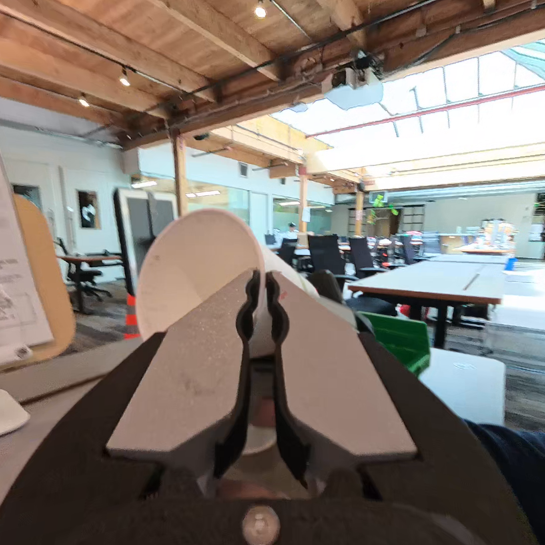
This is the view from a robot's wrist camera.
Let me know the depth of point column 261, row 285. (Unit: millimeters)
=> Approximately 133 millimeters
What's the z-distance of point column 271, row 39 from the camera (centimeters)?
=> Approximately 435.7 centimeters
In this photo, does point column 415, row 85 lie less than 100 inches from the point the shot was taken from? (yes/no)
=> No
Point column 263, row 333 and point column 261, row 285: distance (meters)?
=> Approximately 0.029 meters
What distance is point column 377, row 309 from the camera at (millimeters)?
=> Approximately 2357 millimeters
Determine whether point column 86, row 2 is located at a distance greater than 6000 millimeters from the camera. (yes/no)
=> No
